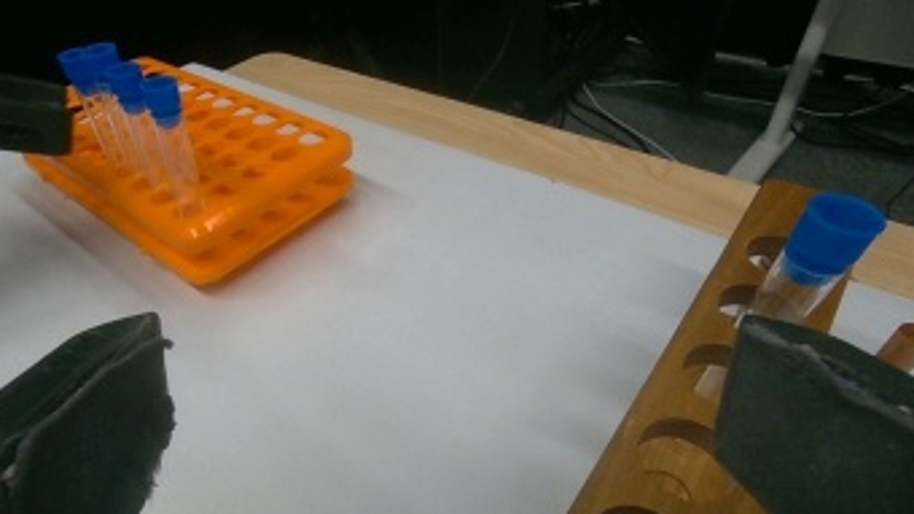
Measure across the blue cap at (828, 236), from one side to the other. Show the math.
Physical span ~ 1.6 cm
Edges: (805, 213), (853, 260)
Span in the image = sqrt((853 - 805)**2 + (260 - 213)**2) = 67 px
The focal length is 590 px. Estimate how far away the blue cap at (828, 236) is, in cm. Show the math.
Distance = focal length * physical span / span in the image = 590 * 1.6 / 67 = 14.1 cm
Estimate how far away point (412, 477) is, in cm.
23.7
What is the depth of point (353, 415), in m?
0.26
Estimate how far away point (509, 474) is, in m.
0.23
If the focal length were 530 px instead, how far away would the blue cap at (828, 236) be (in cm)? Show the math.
Distance = focal length * physical span / span in the image = 530 * 1.6 / 67 = 12.7 cm
